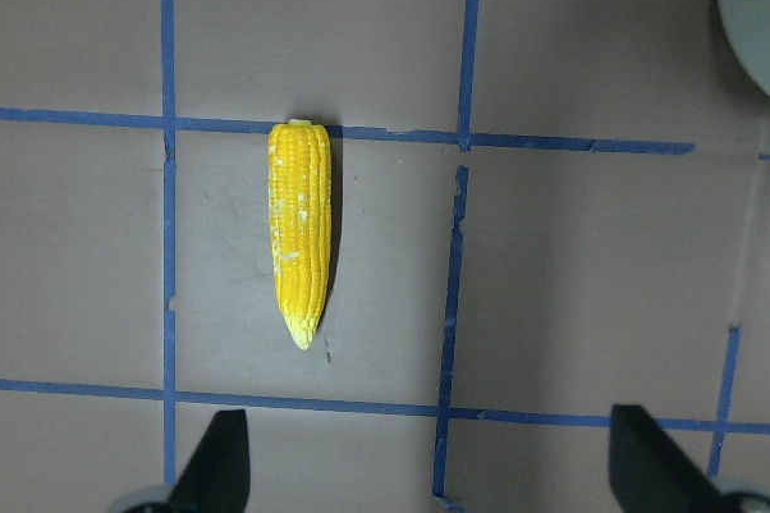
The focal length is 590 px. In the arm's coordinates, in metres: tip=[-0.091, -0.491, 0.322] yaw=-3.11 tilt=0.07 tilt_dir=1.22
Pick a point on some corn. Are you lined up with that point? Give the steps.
Corn: pixel (299, 142)
Going straight down, the gripper lands at: (404, 208)
Gap right in the picture ~ -0.079 m
Gap up in the picture ~ 0.057 m
Picture right, in the arm's axes = (cos(yaw), sin(yaw)) = (cos(-3.11), sin(-3.11)) = (-1.000, -0.032)
Picture up, in the arm's axes = (-sin(yaw), cos(yaw)) = (0.032, -1.000)
Move = gap right * picture right + gap up * picture up = -0.079 * (-1.000, -0.032) + 0.057 * (0.032, -1.000) = (0.081, -0.054) m
New position = tip + move = (-0.091, -0.491) + (0.081, -0.054) = (-0.010, -0.545) m
Distance to move = sqrt(0.081**2 + (-0.054)**2) = 0.097 m
Lined up (within 0.02 m)? 0.097 >= 0.02, so no
